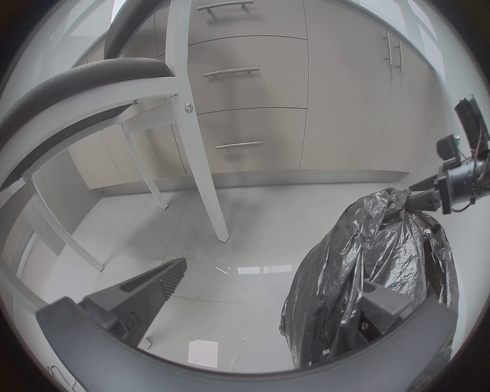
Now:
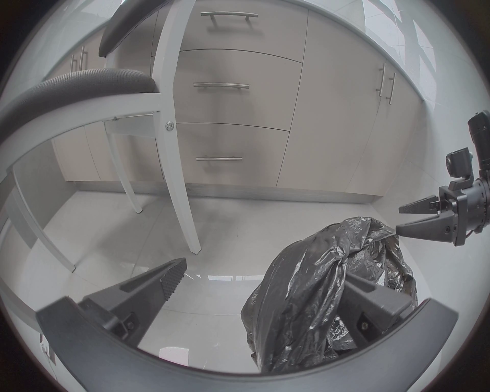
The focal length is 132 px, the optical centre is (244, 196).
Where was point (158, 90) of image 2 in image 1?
[173, 74]
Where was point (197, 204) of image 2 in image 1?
[222, 194]
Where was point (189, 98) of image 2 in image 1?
[201, 89]
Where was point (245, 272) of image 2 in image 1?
[276, 257]
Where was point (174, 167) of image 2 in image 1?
[197, 149]
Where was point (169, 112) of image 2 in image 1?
[187, 94]
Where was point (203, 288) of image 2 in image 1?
[234, 275]
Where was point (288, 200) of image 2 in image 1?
[313, 183]
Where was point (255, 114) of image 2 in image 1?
[269, 95]
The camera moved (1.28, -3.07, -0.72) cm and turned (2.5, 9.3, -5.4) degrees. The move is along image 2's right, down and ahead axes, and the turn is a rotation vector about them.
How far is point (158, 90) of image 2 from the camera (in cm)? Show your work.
In image 1: (173, 74)
Lens distortion: too large to triangulate
Estimated depth ≈ 12.9 cm
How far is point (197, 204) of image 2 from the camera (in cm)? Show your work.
In image 1: (222, 194)
Lens distortion: small
With the camera's turn undone = (222, 194) rotated by (-2.5, -9.3, 5.4) degrees = (199, 197)
Disparity in y = 197 − 204 = -7 px, too small to triangulate
Estimated depth ≈ 56.6 cm
